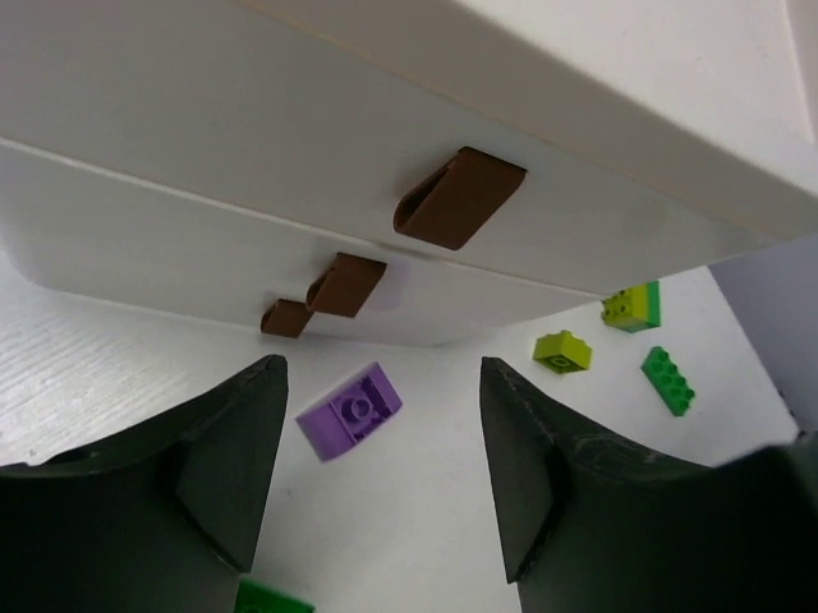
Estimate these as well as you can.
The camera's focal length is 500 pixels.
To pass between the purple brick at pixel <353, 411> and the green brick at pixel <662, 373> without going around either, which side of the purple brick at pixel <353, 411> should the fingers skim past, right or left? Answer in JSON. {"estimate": "right"}
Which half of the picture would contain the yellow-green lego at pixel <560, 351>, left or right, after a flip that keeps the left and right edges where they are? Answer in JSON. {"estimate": "right"}
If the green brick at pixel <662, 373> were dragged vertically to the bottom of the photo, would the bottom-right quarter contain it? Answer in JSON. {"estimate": "yes"}
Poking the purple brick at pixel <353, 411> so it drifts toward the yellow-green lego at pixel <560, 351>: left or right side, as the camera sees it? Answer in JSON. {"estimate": "left"}
